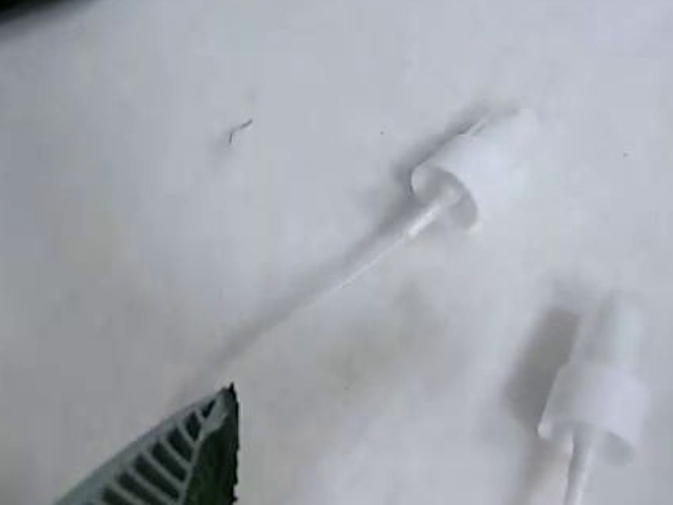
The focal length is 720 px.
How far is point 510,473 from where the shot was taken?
185 mm

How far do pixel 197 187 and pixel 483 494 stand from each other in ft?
0.386

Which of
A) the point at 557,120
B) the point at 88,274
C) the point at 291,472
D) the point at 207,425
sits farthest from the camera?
the point at 557,120

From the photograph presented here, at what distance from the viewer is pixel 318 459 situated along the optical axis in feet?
0.603

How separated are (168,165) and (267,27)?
2.47 inches

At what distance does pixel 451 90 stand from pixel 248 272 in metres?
0.091

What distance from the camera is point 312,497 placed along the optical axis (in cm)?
18.0

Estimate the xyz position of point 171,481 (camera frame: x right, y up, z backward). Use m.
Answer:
(-0.022, -0.031, -0.096)

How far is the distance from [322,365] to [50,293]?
0.261ft

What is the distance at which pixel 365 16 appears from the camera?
250 millimetres

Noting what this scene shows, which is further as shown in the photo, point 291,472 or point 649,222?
point 649,222

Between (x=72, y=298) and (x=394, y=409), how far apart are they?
94mm

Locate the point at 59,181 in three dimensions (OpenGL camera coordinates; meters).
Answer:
(-0.084, 0.022, -0.216)

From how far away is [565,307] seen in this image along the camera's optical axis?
0.205m

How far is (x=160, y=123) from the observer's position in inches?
8.93

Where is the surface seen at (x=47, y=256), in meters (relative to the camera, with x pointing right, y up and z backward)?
(-0.084, -0.001, -0.205)

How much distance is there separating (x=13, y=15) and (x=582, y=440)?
0.734 ft

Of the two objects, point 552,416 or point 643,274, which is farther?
point 643,274

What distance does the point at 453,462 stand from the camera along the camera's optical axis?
0.185 m

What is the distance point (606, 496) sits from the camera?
7.22 inches

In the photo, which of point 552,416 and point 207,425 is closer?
point 207,425

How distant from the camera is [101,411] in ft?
0.610

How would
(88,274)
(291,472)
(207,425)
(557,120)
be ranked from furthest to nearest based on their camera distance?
(557,120), (88,274), (291,472), (207,425)
